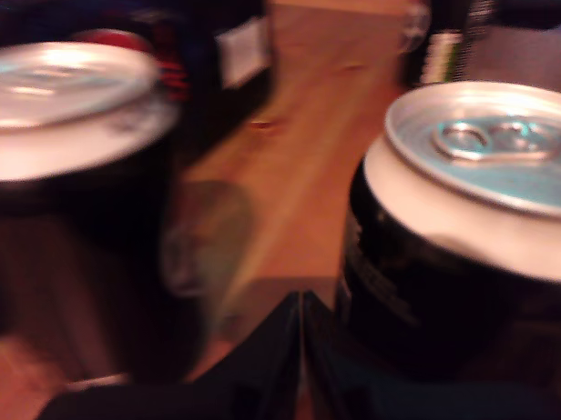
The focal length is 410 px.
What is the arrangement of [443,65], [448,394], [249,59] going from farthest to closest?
1. [443,65]
2. [249,59]
3. [448,394]

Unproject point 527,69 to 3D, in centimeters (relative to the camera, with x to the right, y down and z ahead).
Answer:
(27.0, -15.4, 45.0)

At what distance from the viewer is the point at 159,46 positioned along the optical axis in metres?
0.23

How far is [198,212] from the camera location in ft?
0.80

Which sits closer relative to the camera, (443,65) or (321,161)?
(321,161)

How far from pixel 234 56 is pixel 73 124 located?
22.5cm

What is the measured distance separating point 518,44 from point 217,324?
543 mm

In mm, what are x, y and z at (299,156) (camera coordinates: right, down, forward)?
(14, -39, 298)

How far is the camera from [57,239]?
9.8 cm

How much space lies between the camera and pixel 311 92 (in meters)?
0.39

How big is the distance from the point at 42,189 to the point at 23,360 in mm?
113

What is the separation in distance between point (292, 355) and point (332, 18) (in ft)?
1.98

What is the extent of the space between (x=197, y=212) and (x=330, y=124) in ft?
0.49

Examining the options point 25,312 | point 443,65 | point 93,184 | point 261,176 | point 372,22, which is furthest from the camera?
point 372,22

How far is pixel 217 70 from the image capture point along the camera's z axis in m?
0.28

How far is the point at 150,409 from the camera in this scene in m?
0.05

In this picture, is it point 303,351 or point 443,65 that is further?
point 443,65

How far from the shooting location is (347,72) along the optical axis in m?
0.43

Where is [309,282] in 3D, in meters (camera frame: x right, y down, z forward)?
(0.014, 0.036, 0.203)

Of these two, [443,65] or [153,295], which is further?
[443,65]

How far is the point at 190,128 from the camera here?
269 mm

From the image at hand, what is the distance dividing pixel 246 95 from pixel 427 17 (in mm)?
164

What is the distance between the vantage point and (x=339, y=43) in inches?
20.37
